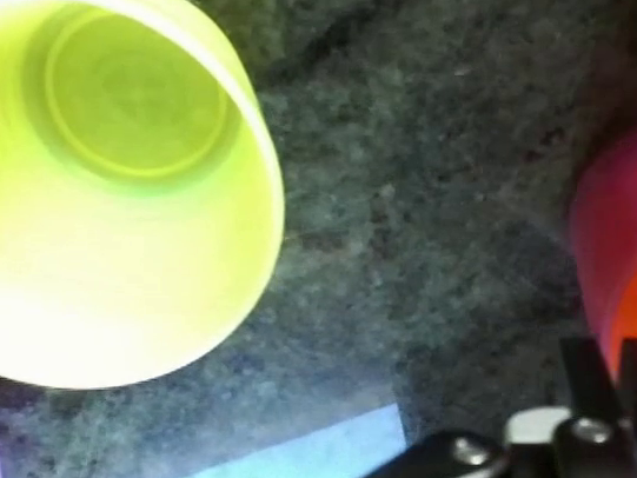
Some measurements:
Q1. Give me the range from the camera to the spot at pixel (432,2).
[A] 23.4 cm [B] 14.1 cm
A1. A

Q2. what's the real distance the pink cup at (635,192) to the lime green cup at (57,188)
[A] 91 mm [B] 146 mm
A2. B

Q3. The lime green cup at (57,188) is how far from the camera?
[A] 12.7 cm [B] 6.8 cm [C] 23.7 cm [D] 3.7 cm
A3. C

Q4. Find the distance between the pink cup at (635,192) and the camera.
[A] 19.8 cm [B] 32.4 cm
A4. A

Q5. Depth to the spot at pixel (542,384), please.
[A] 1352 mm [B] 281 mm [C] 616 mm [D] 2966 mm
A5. B

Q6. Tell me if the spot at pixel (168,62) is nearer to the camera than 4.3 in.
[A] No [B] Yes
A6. A

